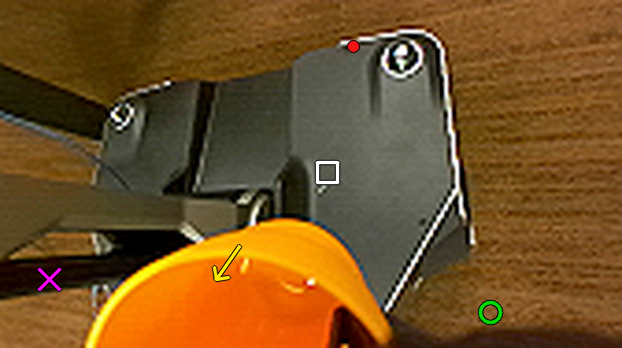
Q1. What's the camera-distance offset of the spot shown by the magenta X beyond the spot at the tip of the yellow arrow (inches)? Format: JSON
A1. {"value_in": 3.7}

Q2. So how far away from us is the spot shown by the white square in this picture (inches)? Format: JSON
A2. {"value_in": 18.4}

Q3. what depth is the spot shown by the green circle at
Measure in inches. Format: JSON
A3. {"value_in": 20.0}

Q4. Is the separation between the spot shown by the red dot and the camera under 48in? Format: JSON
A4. {"value": true}

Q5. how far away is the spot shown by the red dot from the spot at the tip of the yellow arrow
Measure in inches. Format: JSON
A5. {"value_in": 17.8}

